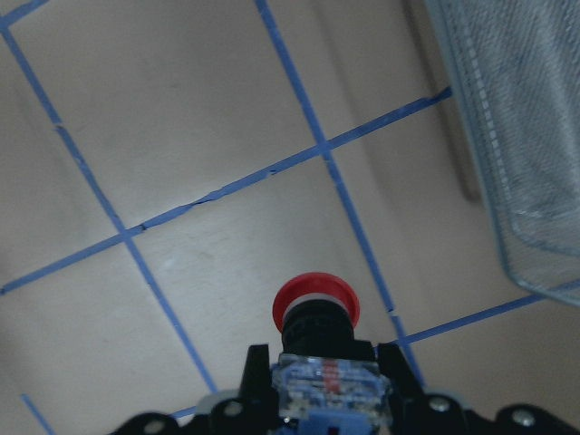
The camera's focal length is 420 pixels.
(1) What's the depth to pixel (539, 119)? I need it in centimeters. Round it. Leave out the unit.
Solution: 38
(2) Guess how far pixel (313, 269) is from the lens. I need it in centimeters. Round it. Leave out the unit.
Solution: 46
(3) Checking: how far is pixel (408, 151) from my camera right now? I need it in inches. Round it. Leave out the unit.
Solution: 16
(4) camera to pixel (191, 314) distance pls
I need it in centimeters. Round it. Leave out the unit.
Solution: 49
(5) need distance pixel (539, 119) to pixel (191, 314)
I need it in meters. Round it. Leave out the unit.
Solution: 0.41
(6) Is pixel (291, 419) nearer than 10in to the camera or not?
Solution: Yes.
